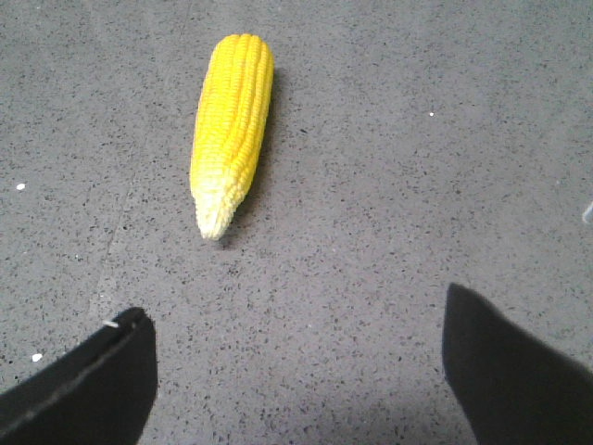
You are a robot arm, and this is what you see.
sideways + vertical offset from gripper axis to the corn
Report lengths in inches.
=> Left 1.8 inches, then up 0.9 inches
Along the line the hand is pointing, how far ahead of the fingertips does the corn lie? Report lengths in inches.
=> 8.5 inches
